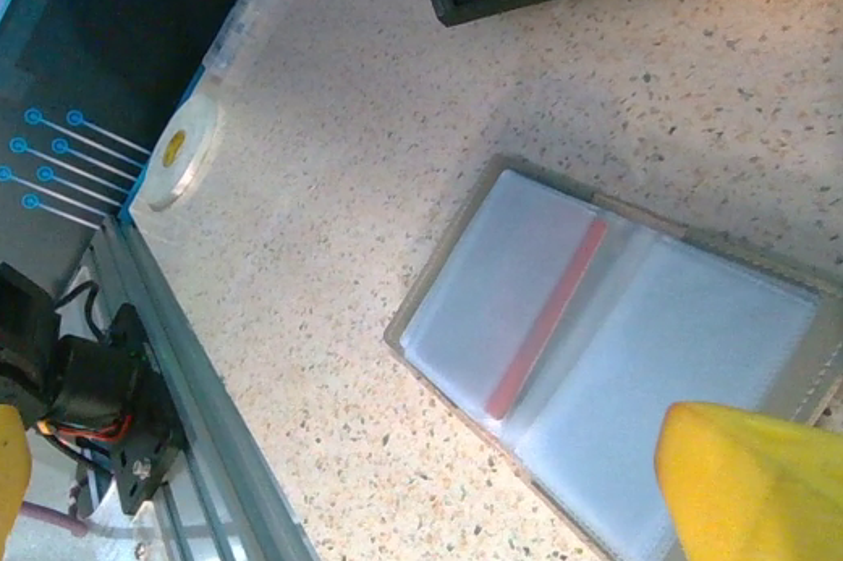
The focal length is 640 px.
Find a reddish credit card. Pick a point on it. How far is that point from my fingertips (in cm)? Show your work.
Where the fingertips would meet: pixel (340, 437), depth ≈ 9.3 cm
Reddish credit card: pixel (546, 324), depth ≈ 23.6 cm
Forward = object depth - fingertip depth = 23.6 - 9.3 = 14.3 cm
Right of the fingertips ≈ 7.9 cm
Down from the fingertips ≈ 1.1 cm
Total distance = sqrt(forward^2 + right^2 + down^2) = sqrt(14.3^2 + 7.9^2 + 1.1^2) = 16.4 cm
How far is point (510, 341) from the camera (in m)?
0.246
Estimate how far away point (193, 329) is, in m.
0.478
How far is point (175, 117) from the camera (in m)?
0.682
